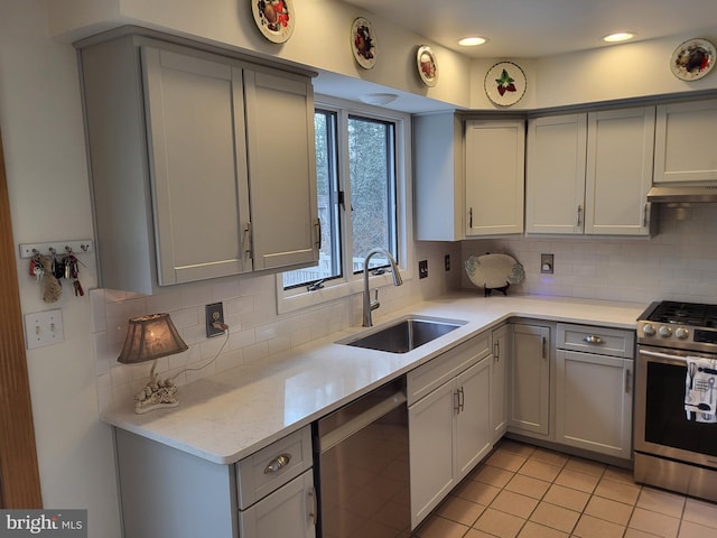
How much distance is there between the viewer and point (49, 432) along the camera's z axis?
1.72 metres

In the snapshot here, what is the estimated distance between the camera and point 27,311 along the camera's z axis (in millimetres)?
1656

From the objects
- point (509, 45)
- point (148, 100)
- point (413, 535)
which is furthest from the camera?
point (509, 45)

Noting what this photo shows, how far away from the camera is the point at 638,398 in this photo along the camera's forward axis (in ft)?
9.52

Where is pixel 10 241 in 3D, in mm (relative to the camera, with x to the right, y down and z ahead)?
(-1021, -81, 1598)

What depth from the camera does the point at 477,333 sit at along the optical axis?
2.87 m

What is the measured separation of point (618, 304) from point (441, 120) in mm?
1592

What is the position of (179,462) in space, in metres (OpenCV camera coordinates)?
(-0.56, 0.61, 1.71)

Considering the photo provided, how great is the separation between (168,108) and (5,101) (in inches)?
17.9

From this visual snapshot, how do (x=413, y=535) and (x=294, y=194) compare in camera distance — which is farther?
(x=413, y=535)

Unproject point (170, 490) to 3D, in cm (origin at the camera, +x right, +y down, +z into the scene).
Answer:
(-60, 71, 175)

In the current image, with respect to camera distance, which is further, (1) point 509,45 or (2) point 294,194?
(1) point 509,45

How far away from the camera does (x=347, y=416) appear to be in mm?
1994

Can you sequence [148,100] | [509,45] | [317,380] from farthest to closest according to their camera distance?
1. [509,45]
2. [317,380]
3. [148,100]

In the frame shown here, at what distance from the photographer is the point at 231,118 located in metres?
1.87

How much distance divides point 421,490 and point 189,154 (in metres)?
1.77

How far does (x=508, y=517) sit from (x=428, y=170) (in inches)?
78.9

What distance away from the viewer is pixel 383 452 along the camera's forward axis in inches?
86.4

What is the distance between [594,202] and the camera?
128 inches

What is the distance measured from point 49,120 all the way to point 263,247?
79cm

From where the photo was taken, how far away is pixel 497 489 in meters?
2.93

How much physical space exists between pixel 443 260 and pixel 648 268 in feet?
4.25

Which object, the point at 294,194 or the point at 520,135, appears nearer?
the point at 294,194
